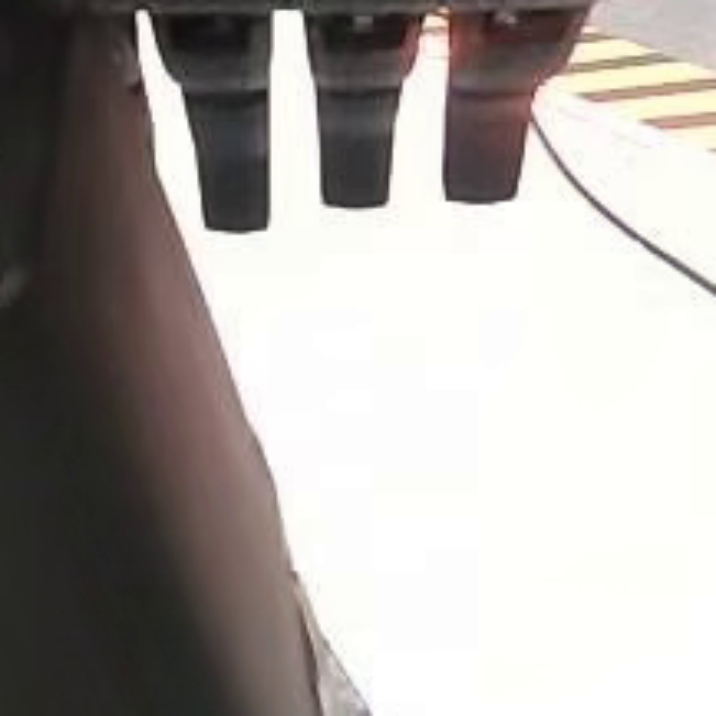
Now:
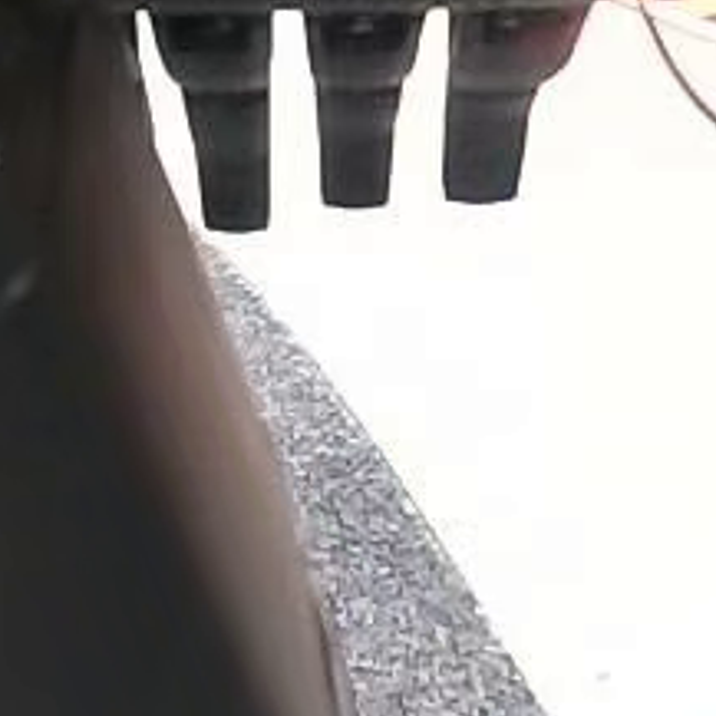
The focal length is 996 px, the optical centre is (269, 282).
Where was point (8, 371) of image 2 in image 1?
on the gripper
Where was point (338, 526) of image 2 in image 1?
hidden
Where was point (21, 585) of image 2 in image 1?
on the gripper
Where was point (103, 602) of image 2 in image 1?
on the gripper
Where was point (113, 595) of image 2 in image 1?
on the gripper
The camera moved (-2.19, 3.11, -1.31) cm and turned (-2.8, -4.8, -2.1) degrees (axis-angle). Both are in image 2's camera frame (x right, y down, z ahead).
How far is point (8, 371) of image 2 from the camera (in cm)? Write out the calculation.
Same point in image 1: it moves with the camera, so can't triangulate
Estimated depth ~ 6.2 cm
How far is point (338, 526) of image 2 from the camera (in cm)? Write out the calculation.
Same point in image 1: hidden, so can't triangulate
Estimated depth ~ 54.2 cm
